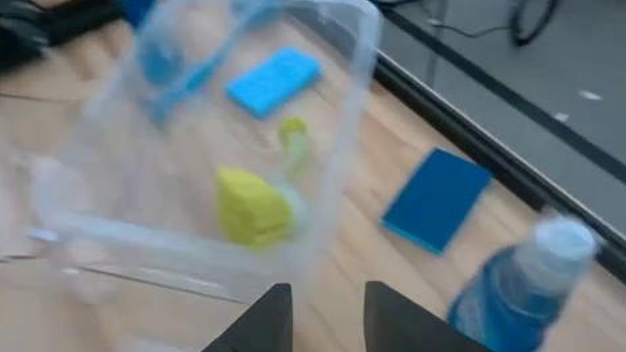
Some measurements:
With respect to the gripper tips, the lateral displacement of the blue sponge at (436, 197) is 0.128 m to the right.
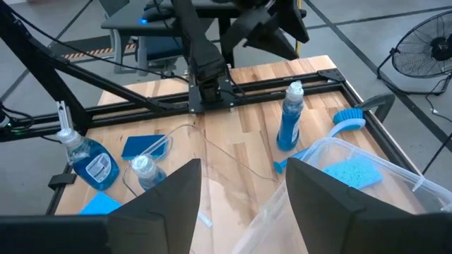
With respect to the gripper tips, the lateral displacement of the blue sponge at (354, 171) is 0.252 m to the right.
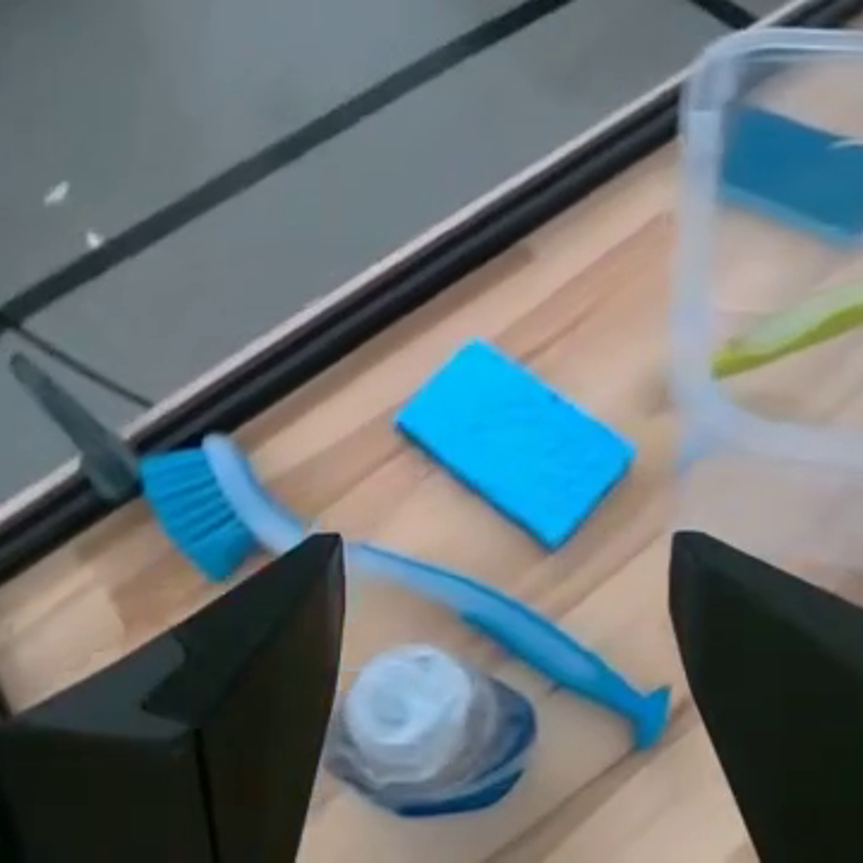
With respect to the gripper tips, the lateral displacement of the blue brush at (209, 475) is 0.120 m to the left.
